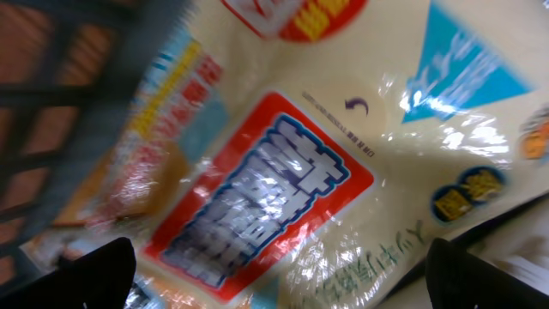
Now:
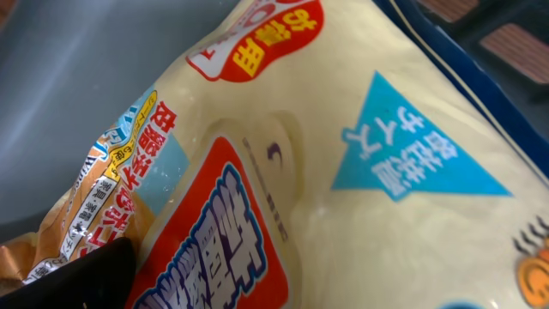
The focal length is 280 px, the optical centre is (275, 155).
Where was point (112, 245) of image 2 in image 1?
on the gripper
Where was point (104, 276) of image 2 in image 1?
on the gripper
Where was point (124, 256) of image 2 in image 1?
on the gripper
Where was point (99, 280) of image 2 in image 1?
on the gripper
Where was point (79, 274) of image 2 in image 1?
on the gripper
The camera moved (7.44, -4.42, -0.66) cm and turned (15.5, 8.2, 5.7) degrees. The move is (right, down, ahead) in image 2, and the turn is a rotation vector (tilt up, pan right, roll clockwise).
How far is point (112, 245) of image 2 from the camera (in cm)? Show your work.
In image 1: it moves with the camera, so can't triangulate
Depth by eye ≈ 8.6 cm
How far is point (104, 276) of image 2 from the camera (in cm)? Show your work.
In image 1: it moves with the camera, so can't triangulate
Depth by eye ≈ 8.1 cm
